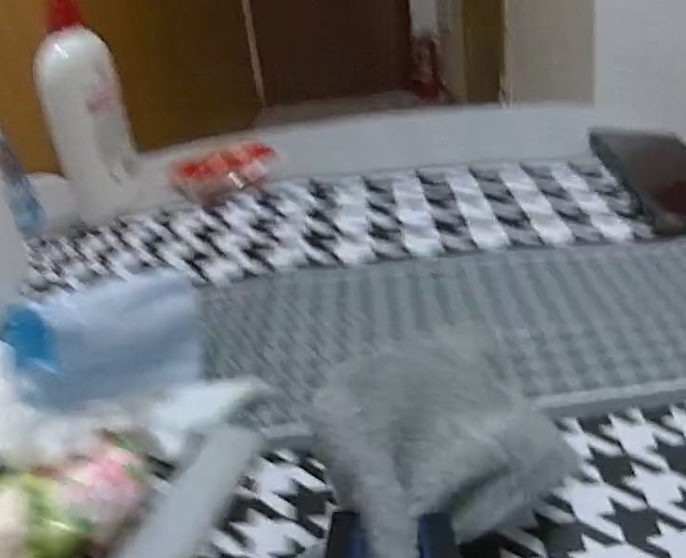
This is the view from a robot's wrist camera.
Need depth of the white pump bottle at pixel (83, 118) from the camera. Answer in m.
0.365 meters

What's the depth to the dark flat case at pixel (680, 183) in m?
0.317 meters

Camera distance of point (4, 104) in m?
1.336 meters

